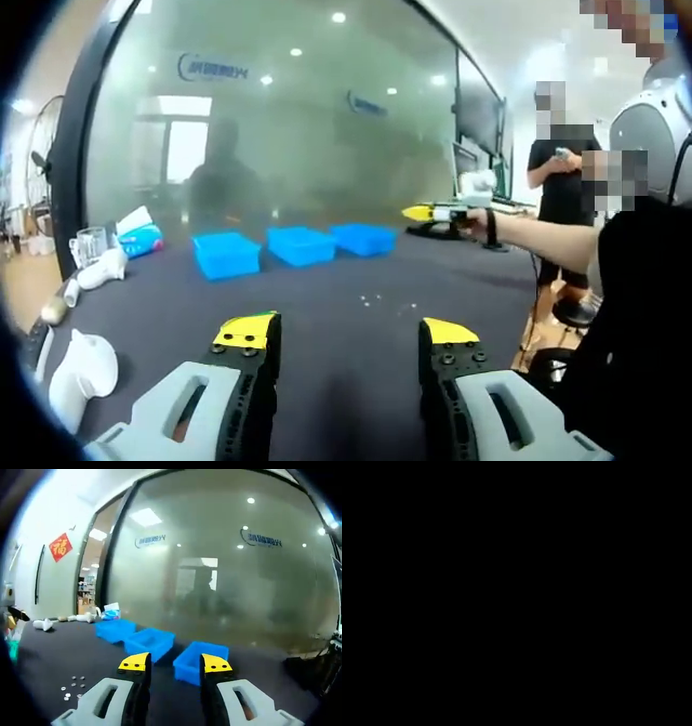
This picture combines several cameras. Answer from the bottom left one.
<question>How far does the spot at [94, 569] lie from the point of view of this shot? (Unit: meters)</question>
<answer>~1.248 m</answer>
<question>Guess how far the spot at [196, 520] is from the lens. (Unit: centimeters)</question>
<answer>~50.2 cm</answer>
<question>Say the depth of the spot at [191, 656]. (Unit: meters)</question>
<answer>~0.318 m</answer>
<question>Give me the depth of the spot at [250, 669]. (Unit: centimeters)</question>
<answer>~24.6 cm</answer>
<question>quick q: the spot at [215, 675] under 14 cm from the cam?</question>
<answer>yes</answer>
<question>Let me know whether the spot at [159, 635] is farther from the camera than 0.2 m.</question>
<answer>yes</answer>
